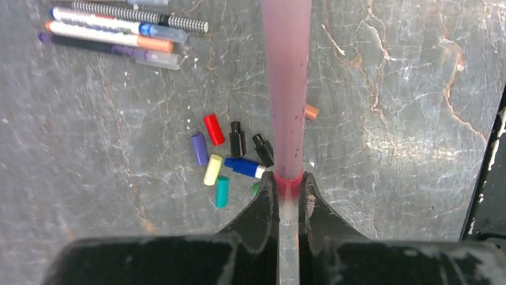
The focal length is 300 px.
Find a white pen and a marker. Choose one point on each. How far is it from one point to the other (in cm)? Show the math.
White pen: pixel (97, 21), depth ≈ 27.6 cm
Marker: pixel (69, 30), depth ≈ 28.2 cm
Offset across the image ≈ 3.2 cm
Depth offset = 28.2 - 27.6 = 0.6 cm
Straight-line distance = √(offset across the image² + depth offset²) = √(3.2² + 0.6²) = 3.3 cm
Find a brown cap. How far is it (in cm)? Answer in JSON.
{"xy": [313, 108], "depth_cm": 28.2}
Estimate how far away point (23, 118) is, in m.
0.318
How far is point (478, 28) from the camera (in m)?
0.258
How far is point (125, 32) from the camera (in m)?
0.277
